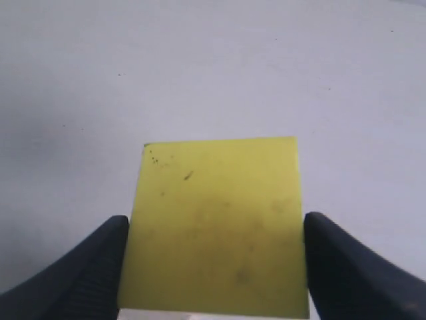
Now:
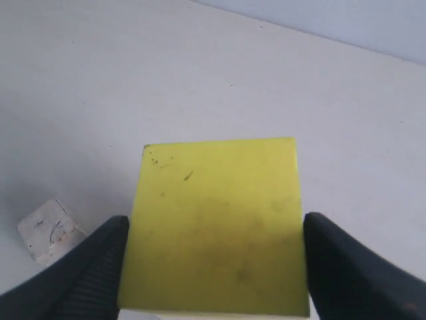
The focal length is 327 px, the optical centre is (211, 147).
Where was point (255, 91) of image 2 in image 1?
[153, 75]
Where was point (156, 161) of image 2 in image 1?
moved
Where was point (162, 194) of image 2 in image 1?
moved
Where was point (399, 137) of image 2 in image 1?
[331, 109]
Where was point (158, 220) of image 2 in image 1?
moved
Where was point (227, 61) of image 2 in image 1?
[113, 37]
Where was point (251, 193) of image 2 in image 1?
moved
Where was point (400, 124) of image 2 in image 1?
[332, 90]
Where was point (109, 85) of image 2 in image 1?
out of view
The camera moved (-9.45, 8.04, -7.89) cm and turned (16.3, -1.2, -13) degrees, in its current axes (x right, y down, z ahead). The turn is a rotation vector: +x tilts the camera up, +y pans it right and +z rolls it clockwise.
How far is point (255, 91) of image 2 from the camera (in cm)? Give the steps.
Same point in image 1: (153, 75)
Lens distortion: small
Without the rotation = (153, 75) rotated by (-16.3, 1.2, 13) degrees = (168, 158)
Shift in x = 168 - 255 = -87 px
Pixels from centre = 168 - 211 = -43 px
Depth = (focal length · move right - pixels from centre · move ahead) / shift = (327 · (-9.45) - (-43) · (-7.89)) / (-87) = (-3090.15 - 339.27) / (-87) = -3429.42 / (-87) = 39.4 cm
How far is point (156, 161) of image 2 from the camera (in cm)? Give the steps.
Same point in image 1: it moved, so can't triangulate
Estimated depth ≈ 12.5 cm
